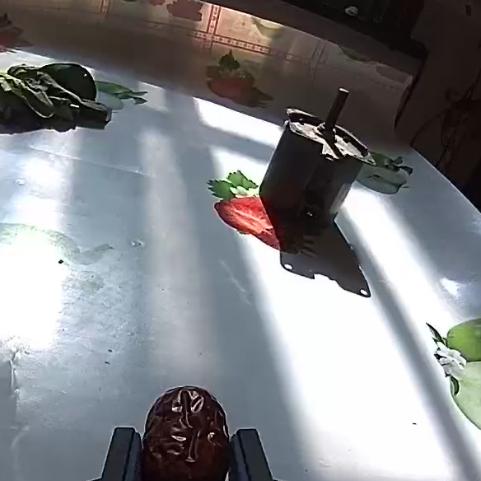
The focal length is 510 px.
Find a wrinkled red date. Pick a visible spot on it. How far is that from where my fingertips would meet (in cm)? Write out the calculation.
Where the fingertips would meet: pixel (183, 450), depth ≈ 12.9 cm
Wrinkled red date: pixel (184, 442), depth ≈ 11.1 cm
Forward = object depth - fingertip depth = 11.1 - 12.9 = -1.8 cm
Right of the fingertips ≈ 0.0 cm
Down from the fingertips ≈ -0.7 cm
Straight-line distance = √(forward² + right² + down²) = √((-1.8)² + 0.0² + (-0.7)²) = 1.9 cm
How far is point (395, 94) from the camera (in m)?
0.507
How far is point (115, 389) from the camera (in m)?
0.182
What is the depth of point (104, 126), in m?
0.349
